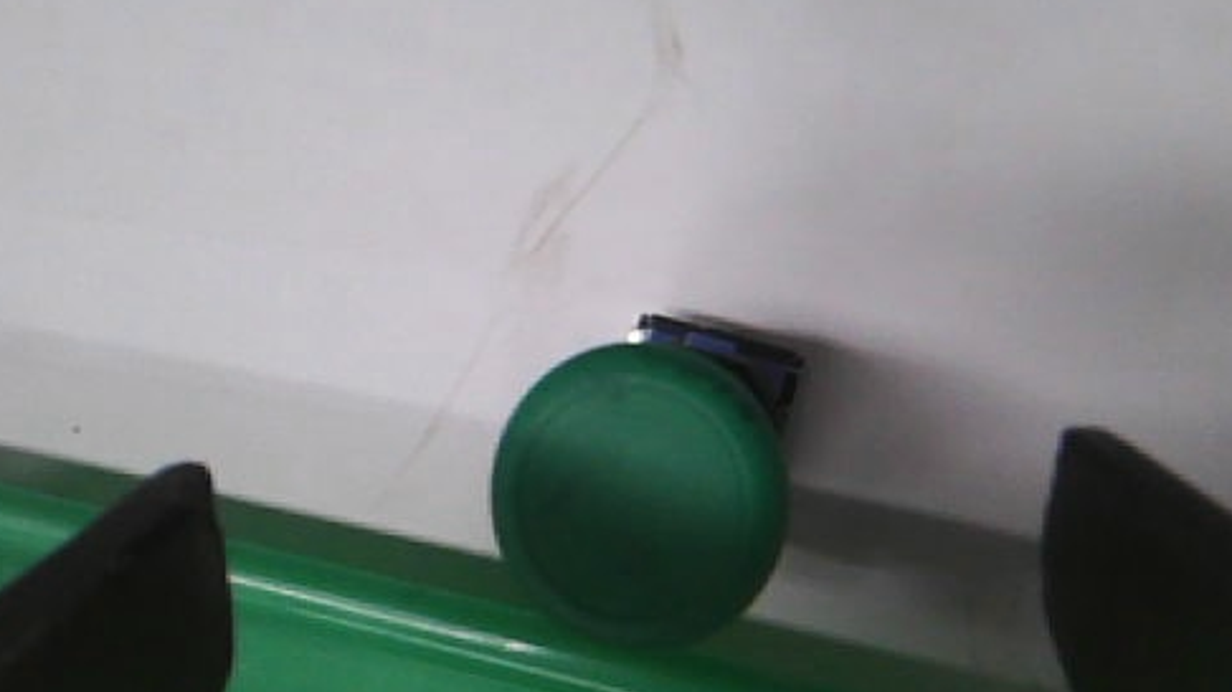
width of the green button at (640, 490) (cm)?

3.8 centimetres.

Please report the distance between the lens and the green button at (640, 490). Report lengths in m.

0.160 metres.

